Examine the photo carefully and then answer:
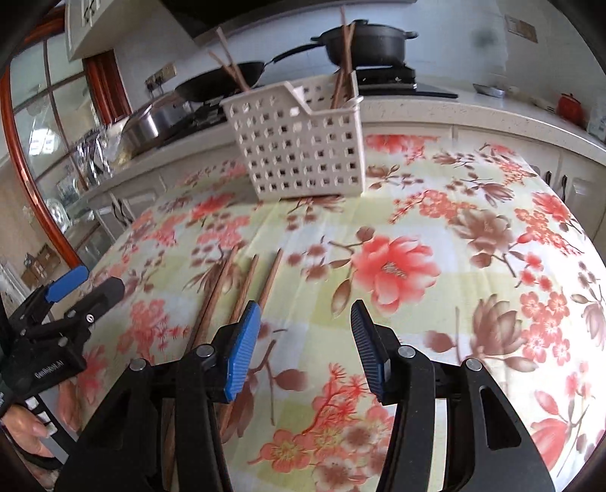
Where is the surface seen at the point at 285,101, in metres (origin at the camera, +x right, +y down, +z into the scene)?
(-0.020, -0.155, 0.207)

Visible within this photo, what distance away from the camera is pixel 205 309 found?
19.1cm

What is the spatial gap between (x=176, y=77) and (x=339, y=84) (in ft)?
3.83

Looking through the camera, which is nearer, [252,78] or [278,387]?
[278,387]

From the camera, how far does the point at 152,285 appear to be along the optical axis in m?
0.24

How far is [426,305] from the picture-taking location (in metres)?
0.15

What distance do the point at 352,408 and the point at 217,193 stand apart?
1.244ft

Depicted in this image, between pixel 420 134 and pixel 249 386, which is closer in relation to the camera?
pixel 249 386

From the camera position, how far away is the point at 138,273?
26.3 cm

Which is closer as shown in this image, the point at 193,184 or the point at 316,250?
the point at 316,250

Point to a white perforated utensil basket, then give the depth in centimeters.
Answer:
(303, 151), 24.6 centimeters

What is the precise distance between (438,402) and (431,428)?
0.09 meters

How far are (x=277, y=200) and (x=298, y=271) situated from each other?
13.5 cm

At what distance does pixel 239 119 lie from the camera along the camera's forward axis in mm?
229

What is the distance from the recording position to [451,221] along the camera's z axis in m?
0.21

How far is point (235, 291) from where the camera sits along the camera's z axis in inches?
7.99

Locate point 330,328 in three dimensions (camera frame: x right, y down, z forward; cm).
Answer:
(1.8, 5.5, 15.6)

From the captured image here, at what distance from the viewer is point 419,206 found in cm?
23.6
